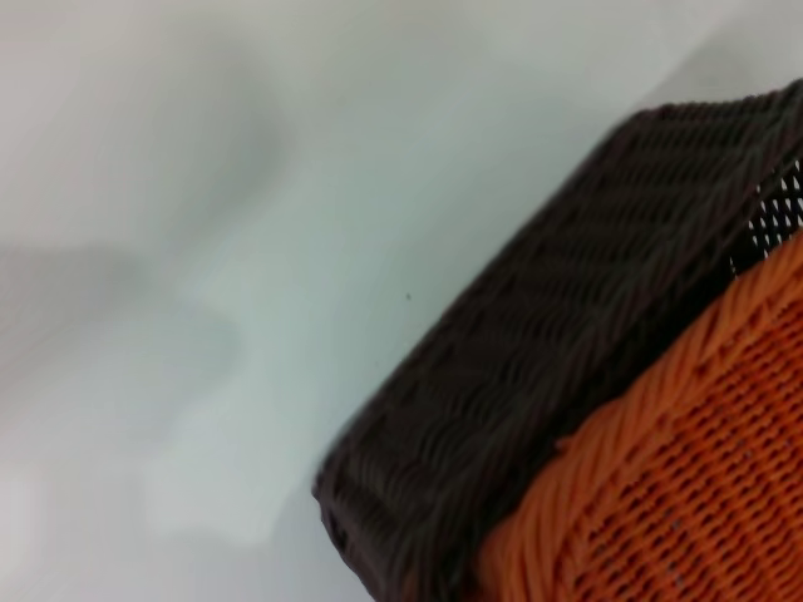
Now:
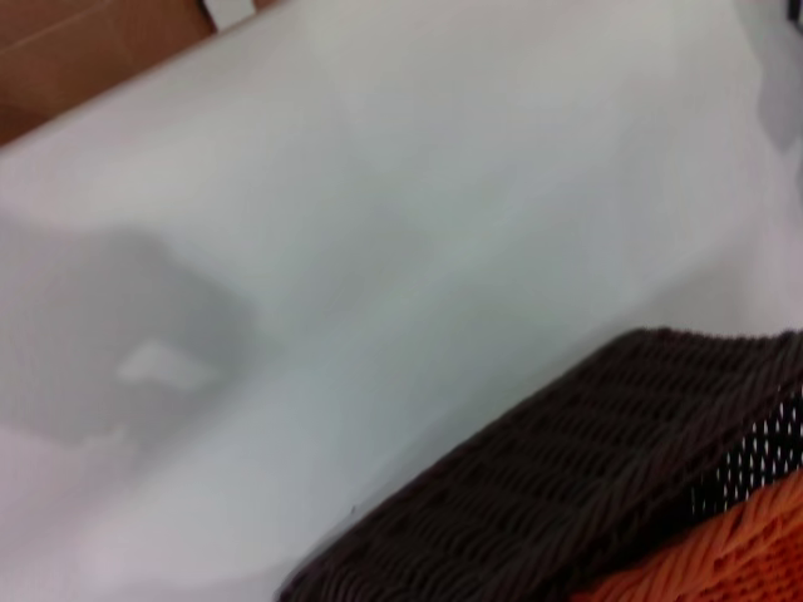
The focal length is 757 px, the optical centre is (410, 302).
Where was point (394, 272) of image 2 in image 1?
[426, 53]
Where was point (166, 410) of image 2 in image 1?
[214, 203]
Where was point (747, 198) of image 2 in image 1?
out of view
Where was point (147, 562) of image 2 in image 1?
[217, 354]
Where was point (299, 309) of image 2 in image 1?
[333, 95]
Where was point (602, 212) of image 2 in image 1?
out of view
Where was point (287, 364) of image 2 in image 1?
[328, 154]
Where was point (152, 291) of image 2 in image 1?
[183, 76]
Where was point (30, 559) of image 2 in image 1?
[105, 352]
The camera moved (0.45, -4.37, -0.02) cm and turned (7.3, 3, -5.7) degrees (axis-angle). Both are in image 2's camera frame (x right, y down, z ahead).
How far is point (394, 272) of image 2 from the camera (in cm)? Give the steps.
Match in image 1: (426, 53)
Lens distortion: small
Without the rotation = (426, 53) rotated by (-7.3, -3, 5.7) degrees = (406, 157)
Shift in y = 157 - 272 = -115 px
Pixels from centre = 157 - 302 = -145 px
Depth = (focal length * move down - pixels from centre * move ahead) / shift = (757 * (-4.37) - (-145) * (-0.02)) / (-115) = (-3308.09 - 2.9) / (-115) = -3310.99 / (-115) = 28.8 cm
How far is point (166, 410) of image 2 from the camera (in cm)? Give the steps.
Match in image 1: (214, 203)
Lens distortion: small
Without the rotation = (214, 203) rotated by (-7.3, -3, 5.7) degrees = (179, 278)
Shift in y = 278 - 410 = -132 px
Pixels from centre = 278 - 302 = -24 px
Depth = (focal length * move down - pixels from centre * move ahead) / shift = (757 * (-4.37) - (-24) * (-0.02)) / (-132) = (-3308.09 - 0.48) / (-132) = -3308.57 / (-132) = 25.1 cm
